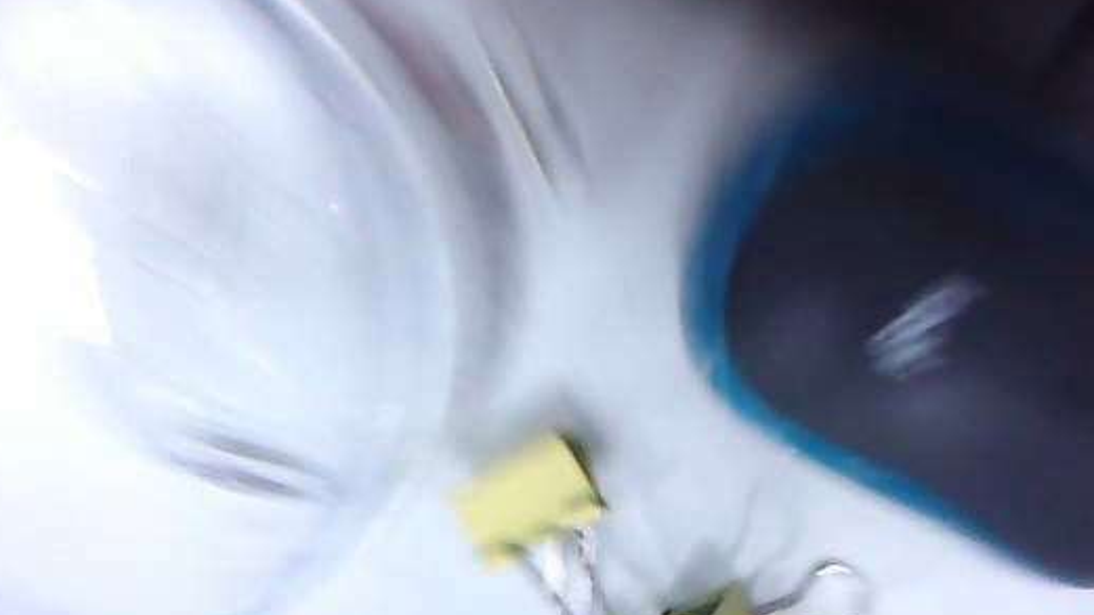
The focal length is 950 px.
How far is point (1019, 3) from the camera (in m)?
0.127
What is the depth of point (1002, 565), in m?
0.171
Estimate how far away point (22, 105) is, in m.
0.168
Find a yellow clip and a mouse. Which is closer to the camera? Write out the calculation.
Yellow clip: at (538, 496), depth ≈ 17.4 cm
Mouse: at (973, 328), depth ≈ 12.4 cm
Compare the depths: 12.4 < 17.4
Closer to the camera: mouse
